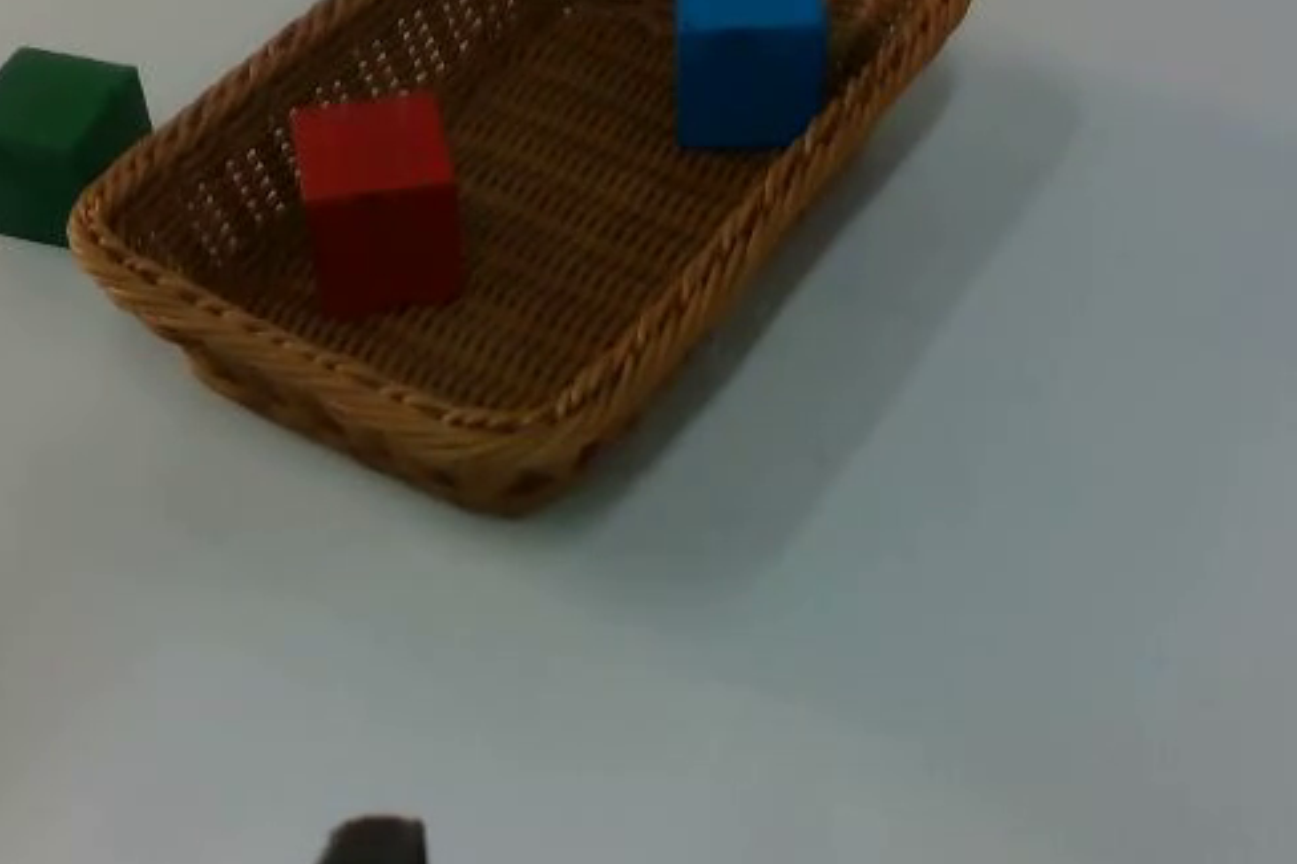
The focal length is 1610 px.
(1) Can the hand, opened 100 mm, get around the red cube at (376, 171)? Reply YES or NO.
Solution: YES
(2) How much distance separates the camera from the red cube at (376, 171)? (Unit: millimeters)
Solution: 517 mm
